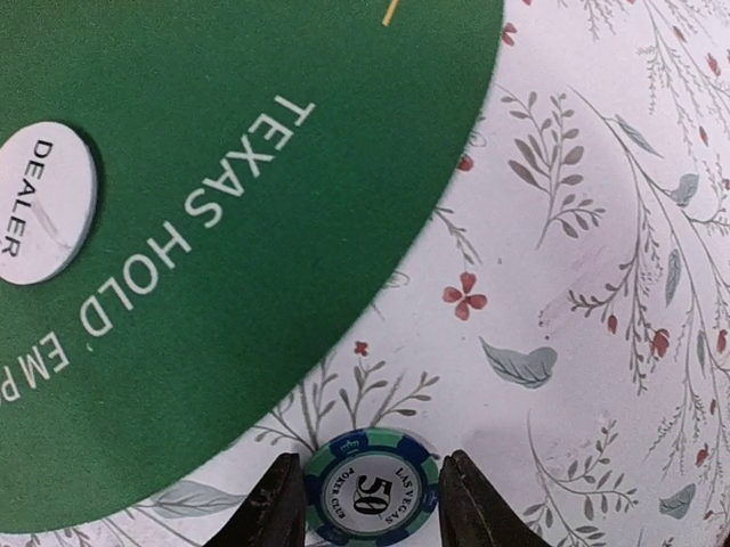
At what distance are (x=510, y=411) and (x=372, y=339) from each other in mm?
48

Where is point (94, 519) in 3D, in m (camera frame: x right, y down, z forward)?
(-0.084, 0.076, 0.082)

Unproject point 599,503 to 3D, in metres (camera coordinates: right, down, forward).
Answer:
(0.088, 0.088, 0.111)

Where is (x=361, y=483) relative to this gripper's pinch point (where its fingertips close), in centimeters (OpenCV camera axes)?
(-0.3, 0.6, 0.2)

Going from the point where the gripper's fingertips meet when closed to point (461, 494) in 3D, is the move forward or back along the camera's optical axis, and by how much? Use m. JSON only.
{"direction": "back", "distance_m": 0.017}

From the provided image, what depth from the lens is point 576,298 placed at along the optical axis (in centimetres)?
11.0

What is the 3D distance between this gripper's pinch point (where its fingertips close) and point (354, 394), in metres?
0.021

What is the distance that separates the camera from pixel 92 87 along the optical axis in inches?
3.39

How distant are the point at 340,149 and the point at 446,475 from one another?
92 millimetres

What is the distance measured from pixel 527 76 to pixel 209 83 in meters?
0.099

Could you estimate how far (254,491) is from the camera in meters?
0.072

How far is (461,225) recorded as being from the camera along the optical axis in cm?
10.5

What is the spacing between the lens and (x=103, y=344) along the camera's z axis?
8.6 cm

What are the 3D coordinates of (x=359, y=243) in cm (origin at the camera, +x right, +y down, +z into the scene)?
(-0.2, -0.7, 9.8)

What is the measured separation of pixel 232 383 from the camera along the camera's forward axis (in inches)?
3.61

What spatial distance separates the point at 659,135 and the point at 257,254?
15.9cm

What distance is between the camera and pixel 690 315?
121 millimetres

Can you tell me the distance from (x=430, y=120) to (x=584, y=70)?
0.072m

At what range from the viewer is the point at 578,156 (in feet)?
0.371

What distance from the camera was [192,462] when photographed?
0.292ft

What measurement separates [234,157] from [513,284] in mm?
84

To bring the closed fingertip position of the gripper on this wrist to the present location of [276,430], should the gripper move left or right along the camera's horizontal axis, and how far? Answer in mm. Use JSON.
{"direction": "left", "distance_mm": 25}

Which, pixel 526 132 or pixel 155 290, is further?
pixel 526 132

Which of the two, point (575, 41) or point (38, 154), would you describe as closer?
point (38, 154)

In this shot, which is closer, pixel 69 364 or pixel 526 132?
pixel 69 364
